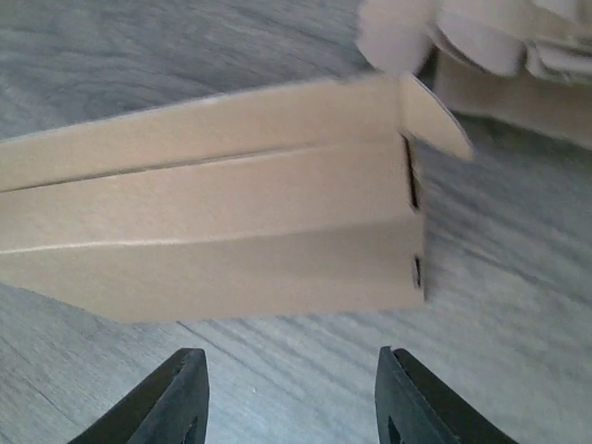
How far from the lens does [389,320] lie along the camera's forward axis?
0.260 m

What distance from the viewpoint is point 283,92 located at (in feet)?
0.438

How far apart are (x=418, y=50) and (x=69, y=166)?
21.9cm

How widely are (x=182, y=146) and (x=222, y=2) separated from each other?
9.34 inches

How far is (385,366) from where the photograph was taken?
91mm

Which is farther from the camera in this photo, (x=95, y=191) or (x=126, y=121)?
(x=95, y=191)

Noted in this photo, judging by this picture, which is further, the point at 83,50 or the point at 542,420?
the point at 83,50

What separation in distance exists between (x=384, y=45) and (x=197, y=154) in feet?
0.589

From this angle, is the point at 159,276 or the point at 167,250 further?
the point at 159,276

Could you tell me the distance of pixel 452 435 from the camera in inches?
2.42

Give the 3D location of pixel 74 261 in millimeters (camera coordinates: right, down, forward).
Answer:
(-92, 16, 178)

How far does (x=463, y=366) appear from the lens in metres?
0.245

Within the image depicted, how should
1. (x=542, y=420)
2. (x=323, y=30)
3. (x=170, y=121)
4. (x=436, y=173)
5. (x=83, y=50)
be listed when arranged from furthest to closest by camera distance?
(x=83, y=50) → (x=323, y=30) → (x=436, y=173) → (x=542, y=420) → (x=170, y=121)

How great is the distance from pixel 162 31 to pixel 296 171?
267 mm

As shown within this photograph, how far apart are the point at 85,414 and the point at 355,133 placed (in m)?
0.278

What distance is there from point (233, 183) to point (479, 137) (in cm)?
18.1

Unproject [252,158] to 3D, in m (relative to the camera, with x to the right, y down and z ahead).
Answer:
(-0.015, -0.022, 0.154)

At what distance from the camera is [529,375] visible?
236 millimetres

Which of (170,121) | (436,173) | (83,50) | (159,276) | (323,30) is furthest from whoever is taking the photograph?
(83,50)

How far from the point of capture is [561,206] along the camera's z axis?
0.817ft

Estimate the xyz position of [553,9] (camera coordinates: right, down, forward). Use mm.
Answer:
(143, -118, 241)

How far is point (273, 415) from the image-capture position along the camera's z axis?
0.869 ft

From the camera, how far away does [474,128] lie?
0.270 meters
